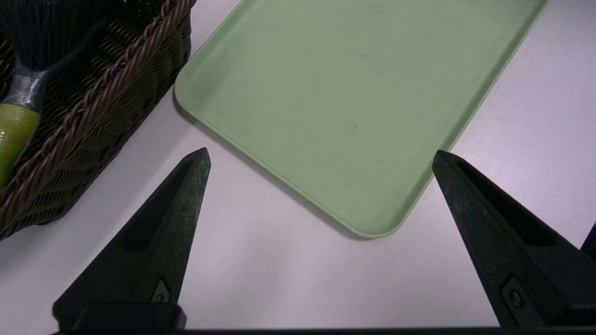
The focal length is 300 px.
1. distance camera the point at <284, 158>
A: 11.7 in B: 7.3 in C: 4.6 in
A: 11.7 in
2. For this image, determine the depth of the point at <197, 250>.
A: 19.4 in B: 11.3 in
B: 11.3 in
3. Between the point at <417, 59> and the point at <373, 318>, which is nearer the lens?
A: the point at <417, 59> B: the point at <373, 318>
B: the point at <373, 318>
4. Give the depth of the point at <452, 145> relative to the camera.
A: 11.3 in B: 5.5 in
A: 11.3 in
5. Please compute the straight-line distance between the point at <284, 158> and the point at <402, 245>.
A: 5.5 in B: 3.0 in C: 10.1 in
A: 5.5 in
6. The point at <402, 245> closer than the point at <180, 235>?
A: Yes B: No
B: No
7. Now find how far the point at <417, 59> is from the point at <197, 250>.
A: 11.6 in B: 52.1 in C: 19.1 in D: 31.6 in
A: 11.6 in
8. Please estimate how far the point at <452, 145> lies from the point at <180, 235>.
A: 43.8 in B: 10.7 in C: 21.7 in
B: 10.7 in
